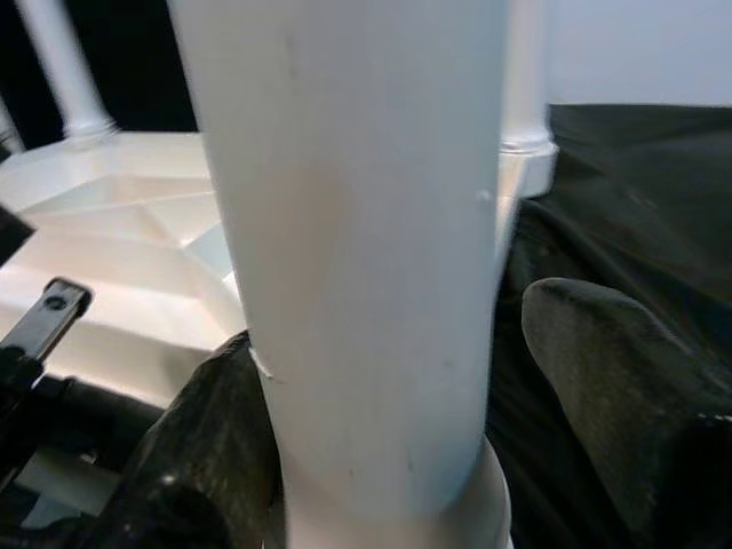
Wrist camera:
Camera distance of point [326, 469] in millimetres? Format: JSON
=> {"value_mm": 65}
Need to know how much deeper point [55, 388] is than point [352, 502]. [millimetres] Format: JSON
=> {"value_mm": 70}
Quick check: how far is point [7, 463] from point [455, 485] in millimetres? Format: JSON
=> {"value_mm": 134}
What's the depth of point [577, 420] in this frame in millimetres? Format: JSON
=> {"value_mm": 73}
